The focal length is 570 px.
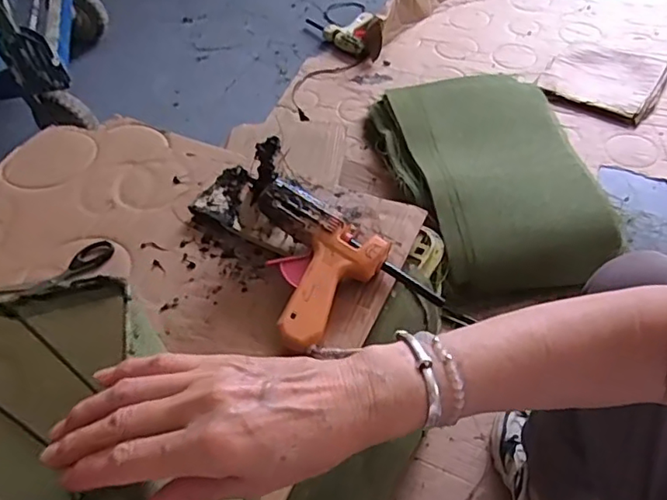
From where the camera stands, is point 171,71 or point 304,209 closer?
point 304,209

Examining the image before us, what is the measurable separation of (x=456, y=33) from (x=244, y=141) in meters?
0.695

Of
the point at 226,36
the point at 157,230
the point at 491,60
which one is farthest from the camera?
the point at 226,36

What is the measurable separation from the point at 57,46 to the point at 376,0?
0.910 metres

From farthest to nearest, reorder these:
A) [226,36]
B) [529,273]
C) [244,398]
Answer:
1. [226,36]
2. [529,273]
3. [244,398]

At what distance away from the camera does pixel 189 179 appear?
2.622ft

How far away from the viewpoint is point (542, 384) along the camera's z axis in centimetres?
32.6

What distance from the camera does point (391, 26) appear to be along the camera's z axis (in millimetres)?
1598

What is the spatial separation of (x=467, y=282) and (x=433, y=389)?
697 mm

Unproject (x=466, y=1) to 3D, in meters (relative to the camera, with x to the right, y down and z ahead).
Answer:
(0.407, -0.746, 1.735)

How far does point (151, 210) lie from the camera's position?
765mm

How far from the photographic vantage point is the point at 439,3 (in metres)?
1.733

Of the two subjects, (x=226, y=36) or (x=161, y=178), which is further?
(x=226, y=36)

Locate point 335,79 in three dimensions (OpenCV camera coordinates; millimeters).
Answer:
(12, -438, 1528)

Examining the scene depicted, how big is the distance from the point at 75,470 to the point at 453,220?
85.2 cm

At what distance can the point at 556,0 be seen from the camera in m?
1.680

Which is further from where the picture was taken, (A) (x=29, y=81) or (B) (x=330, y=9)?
(B) (x=330, y=9)

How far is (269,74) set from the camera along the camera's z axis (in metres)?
1.580

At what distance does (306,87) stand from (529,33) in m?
0.649

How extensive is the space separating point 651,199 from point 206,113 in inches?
42.90

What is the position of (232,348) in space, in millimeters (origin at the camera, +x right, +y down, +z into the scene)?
(-105, 106, 625)

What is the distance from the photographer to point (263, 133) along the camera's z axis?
1.381 metres

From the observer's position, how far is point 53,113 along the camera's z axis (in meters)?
1.325
